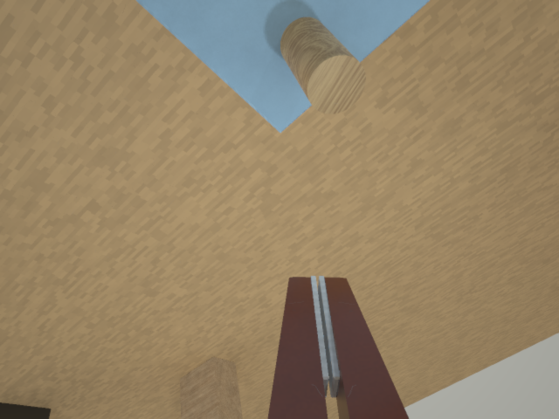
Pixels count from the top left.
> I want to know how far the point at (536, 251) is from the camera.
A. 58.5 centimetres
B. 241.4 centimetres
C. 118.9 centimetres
B
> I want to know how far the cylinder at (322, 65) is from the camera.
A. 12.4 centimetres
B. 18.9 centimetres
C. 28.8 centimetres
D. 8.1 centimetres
B
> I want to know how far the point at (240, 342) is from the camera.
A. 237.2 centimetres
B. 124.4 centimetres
A
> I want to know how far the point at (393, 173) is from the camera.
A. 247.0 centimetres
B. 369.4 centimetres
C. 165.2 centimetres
C
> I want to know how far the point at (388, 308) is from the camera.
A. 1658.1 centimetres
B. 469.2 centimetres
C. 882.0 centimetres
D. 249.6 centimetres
D
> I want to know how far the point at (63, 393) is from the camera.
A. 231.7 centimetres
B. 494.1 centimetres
A
